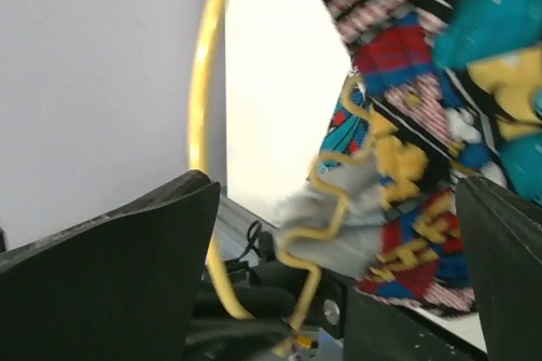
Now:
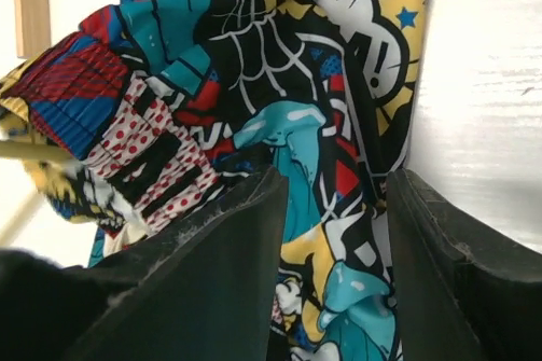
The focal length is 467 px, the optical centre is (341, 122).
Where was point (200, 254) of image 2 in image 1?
on the gripper
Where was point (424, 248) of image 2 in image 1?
on the gripper
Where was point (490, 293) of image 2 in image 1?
on the gripper
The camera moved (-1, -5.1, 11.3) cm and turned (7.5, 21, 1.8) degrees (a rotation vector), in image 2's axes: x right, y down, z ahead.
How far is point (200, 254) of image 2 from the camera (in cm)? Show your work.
Match in image 1: it moves with the camera, so can't triangulate
Depth ~ 7.8 cm
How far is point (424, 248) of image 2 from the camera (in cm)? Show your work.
Match in image 1: it moves with the camera, so can't triangulate
Depth ~ 9.5 cm
